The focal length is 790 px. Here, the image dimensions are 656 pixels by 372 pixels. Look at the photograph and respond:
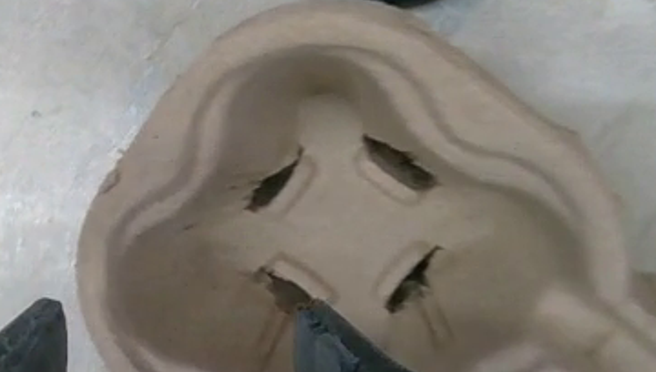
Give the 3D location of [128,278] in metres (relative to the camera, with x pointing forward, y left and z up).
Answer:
(0.180, 0.047, -0.022)

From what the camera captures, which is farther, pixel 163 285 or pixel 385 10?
pixel 163 285

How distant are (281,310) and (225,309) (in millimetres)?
16

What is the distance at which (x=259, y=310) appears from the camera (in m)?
0.204

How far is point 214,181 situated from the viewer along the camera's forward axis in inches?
7.03

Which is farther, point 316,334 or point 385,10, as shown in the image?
point 385,10

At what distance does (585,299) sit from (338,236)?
62mm

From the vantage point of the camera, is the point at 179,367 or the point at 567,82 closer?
the point at 179,367

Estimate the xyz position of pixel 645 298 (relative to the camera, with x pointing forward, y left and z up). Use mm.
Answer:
(174, -64, -23)

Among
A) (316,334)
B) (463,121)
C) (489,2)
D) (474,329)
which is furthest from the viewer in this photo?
(489,2)

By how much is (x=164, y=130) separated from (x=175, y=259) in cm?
3.7

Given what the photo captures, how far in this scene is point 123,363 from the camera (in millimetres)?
181

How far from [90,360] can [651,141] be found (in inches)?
7.51

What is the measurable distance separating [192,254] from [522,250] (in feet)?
0.250

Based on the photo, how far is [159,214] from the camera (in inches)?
6.88

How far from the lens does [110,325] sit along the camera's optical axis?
0.586ft

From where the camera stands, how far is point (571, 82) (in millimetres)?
232

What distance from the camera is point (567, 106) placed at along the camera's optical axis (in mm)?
234

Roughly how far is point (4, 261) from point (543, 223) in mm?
183

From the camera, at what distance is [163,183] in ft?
0.562

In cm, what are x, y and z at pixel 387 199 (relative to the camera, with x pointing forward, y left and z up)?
(20.6, -1.4, -0.4)

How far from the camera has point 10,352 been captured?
0.346 feet

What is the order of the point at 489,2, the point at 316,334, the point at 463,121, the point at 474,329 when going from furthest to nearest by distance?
the point at 489,2 → the point at 474,329 → the point at 463,121 → the point at 316,334
